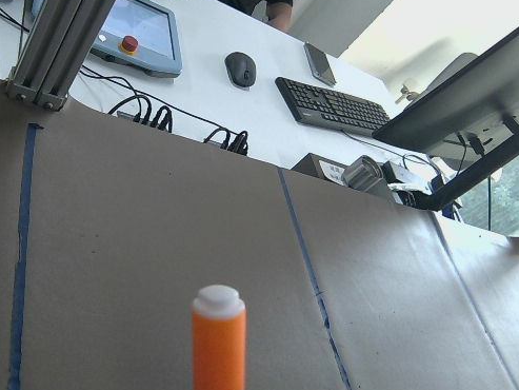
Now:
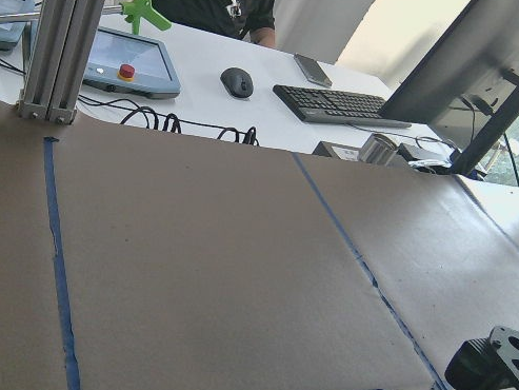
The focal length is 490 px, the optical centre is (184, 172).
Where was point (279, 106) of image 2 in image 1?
[277, 102]
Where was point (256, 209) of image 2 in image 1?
[229, 229]
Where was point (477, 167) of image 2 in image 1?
[456, 200]
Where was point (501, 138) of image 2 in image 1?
[485, 181]
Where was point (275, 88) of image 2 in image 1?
[277, 80]
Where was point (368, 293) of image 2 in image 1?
[318, 334]
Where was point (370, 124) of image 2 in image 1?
[362, 134]
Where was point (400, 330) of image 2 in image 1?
[339, 376]
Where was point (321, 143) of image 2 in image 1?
[309, 155]
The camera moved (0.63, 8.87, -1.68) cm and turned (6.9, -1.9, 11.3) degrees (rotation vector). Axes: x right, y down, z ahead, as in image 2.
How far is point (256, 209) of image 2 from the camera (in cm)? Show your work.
Same point in image 1: (229, 229)
Lens distortion: small
Without the rotation = (229, 229) rotated by (-6.9, 1.9, -11.3) degrees = (263, 278)
Parallax in y = 278 − 209 = 69 px
Pixels from centre = 278 − 172 = 106 px
Depth = (focal length × move down − pixels from centre × move ahead) ÷ parallax = (490 × 8.87 − 106 × (-1.68)) ÷ 69 = (4346.3 − (-178.08)) ÷ 69 = 4524.38 ÷ 69 = 65.6 cm
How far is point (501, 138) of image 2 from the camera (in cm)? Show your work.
Same point in image 1: (485, 181)
Lens distortion: small
Without the rotation = (485, 181) rotated by (-6.9, 1.9, -11.3) degrees = (510, 178)
Parallax in y = 178 − 138 = 40 px
Pixels from centre = 178 − 172 = 6 px
Depth = (focal length × move down − pixels from centre × move ahead) ÷ parallax = (490 × 8.87 − 6 × (-1.68)) ÷ 40 = (4346.3 − (-10.08)) ÷ 40 = 4356.38 ÷ 40 = 108.9 cm
